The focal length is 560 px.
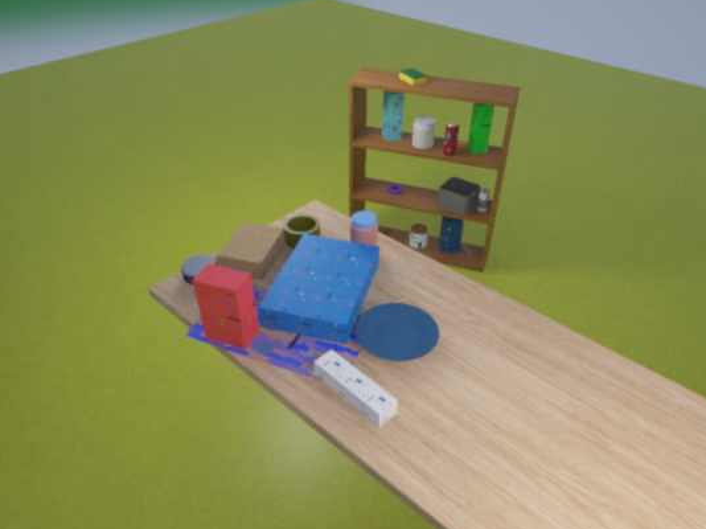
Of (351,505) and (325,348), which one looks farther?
(351,505)

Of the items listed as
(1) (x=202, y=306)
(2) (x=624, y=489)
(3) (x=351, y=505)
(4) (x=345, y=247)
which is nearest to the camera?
(2) (x=624, y=489)

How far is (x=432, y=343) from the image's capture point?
1173mm

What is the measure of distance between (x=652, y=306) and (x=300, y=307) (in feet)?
6.035

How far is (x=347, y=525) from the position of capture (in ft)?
5.344

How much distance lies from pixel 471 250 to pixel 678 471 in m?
1.791

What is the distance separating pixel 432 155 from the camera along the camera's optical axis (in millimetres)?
2342

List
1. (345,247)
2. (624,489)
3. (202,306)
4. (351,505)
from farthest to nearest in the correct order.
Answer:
1. (351,505)
2. (345,247)
3. (202,306)
4. (624,489)

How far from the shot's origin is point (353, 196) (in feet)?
8.500

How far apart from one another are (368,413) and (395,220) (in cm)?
197.5

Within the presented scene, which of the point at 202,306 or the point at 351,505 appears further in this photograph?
the point at 351,505

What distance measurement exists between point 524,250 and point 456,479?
1.941 m

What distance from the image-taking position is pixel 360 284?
49.72 inches

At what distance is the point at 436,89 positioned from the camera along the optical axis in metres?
2.218

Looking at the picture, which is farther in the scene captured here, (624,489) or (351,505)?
(351,505)

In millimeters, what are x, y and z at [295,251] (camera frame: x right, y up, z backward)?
(-139, 30, -1363)

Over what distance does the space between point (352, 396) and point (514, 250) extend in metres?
1.871

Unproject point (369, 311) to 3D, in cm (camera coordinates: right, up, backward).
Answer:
(3.7, -10.5, -124.9)

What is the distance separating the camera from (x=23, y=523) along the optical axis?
163.9 centimetres

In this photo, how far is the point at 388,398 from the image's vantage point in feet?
3.386

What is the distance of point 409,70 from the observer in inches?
90.36

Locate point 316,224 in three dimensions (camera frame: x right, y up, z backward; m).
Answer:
(-0.095, 0.105, -1.478)

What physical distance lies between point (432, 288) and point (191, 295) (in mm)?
572
